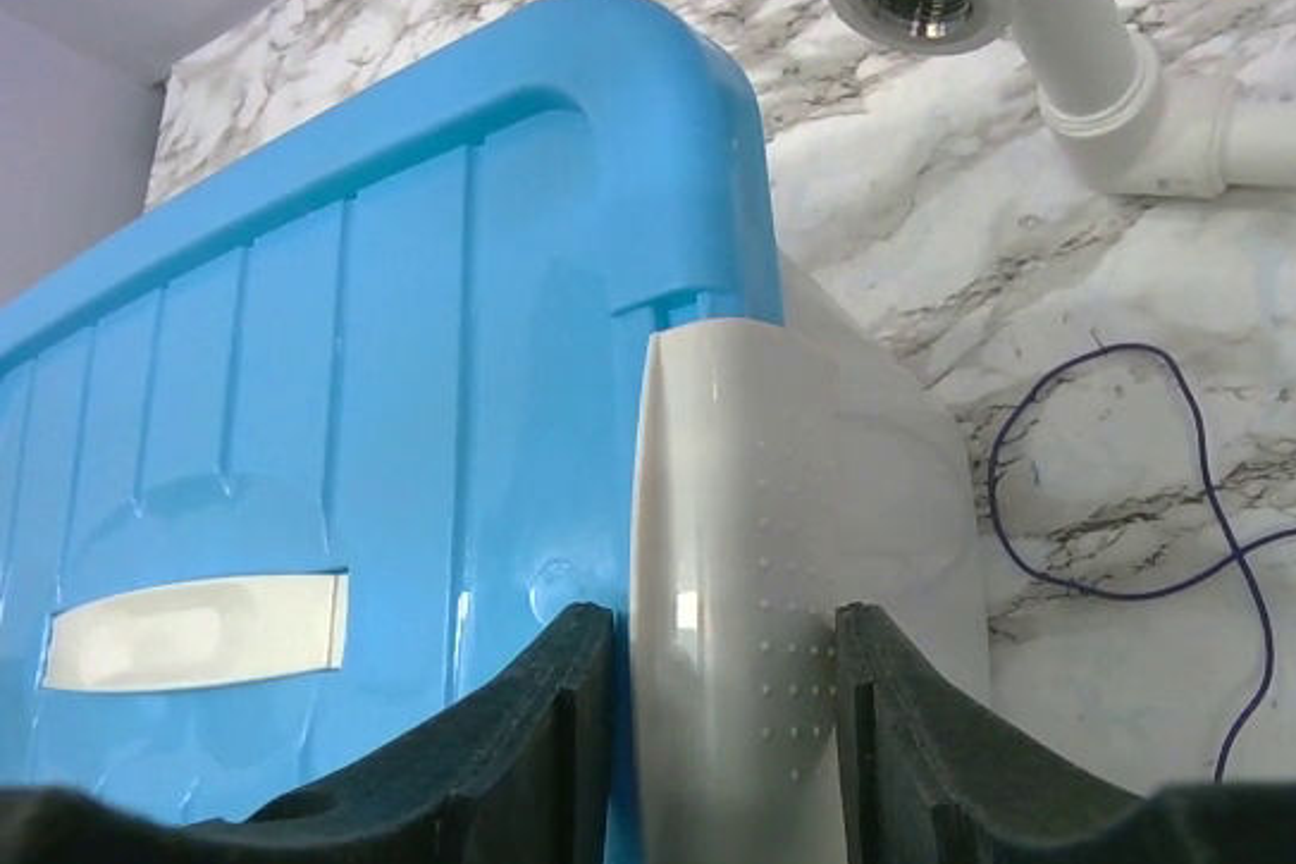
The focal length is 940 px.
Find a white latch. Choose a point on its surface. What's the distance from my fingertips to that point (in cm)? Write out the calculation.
Where the fingertips would meet: pixel (731, 628), depth ≈ 14.9 cm
White latch: pixel (208, 631), depth ≈ 21.4 cm
Forward = object depth - fingertip depth = 21.4 - 14.9 = 6.5 cm
Right of the fingertips ≈ -12.3 cm
Down from the fingertips ≈ 1.0 cm
Distance = √(forward² + right² + down²) = √(6.5² + (-12.3)² + 1.0²) = 13.9 cm
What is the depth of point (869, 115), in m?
0.363
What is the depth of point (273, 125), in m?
0.625
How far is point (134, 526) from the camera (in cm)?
24.2
